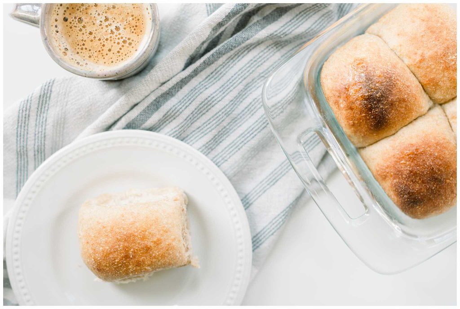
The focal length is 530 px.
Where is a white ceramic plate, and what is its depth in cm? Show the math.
Pixel: (116, 172)
Edge pixels: (10, 222), (247, 226)
Span in pixels = √((247 - 10)² + (226 - 222)²) = 237 px
Physical span ≈ 20.0 cm
Distance from the camera = focal length × physical span / span in pixels = 530 × 20.0 / 237 = 44.7 cm
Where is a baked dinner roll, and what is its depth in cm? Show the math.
Pixel: (135, 233)
Edge pixels: (80, 244), (187, 224)
Span in pixels = √((187 - 80)² + (244 - 224)²) = 109 px
Physical span ≈ 8.6 cm
Distance from the camera = focal length × physical span / span in pixels = 530 × 8.6 / 109 = 41.8 cm
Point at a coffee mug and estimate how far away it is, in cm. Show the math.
Pixel: (111, 43)
Edge pixels: (11, 14), (155, 49)
Span in pixels = √((155 - 11)² + (49 - 14)²) = 148 px
Physical span ≈ 11.9 cm
Distance from the camera = focal length × physical span / span in pixels = 530 × 11.9 / 148 = 42.6 cm
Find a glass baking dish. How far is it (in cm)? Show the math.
Pixel: (319, 120)
Edge pixels: (295, 54), (402, 269)
Span in pixels = √((402 - 295)² + (269 - 54)²) = 240 px
Physical span ≈ 19.8 cm
Distance from the camera = focal length × physical span / span in pixels = 530 × 19.8 / 240 = 43.7 cm
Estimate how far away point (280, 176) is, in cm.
45.6
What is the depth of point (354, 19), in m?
0.419
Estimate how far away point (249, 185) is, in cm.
45.7
